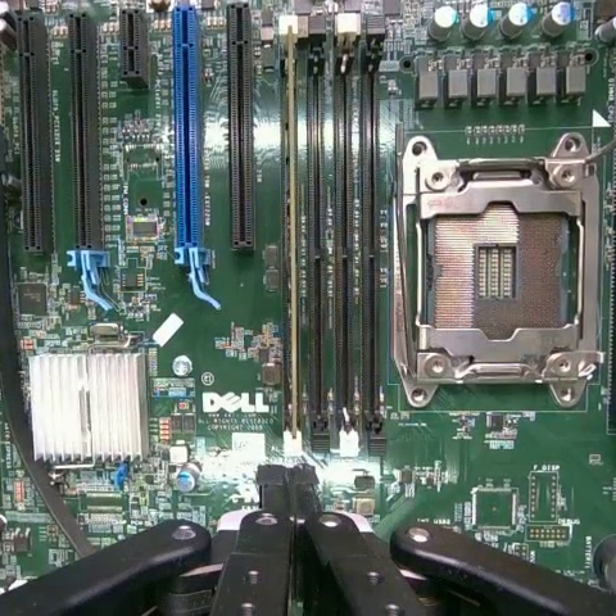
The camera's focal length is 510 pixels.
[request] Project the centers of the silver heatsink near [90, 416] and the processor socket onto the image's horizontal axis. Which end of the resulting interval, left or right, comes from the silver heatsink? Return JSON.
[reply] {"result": "left"}
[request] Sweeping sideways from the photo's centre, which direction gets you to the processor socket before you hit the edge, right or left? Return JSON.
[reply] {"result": "right"}
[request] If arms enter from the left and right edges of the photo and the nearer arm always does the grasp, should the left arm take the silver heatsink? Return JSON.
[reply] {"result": "yes"}
